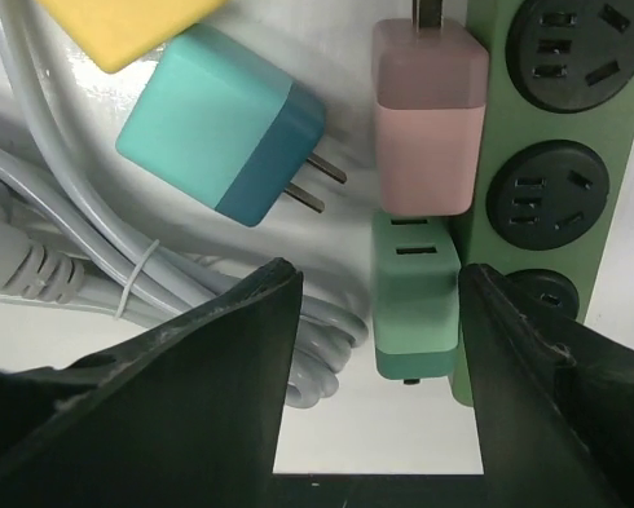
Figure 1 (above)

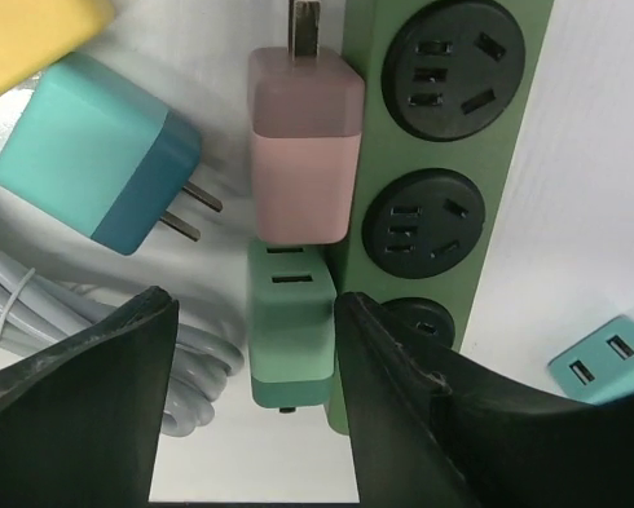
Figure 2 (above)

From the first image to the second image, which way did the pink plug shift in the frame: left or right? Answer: Left
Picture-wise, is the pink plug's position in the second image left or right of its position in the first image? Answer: Left
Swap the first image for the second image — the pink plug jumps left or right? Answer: Left
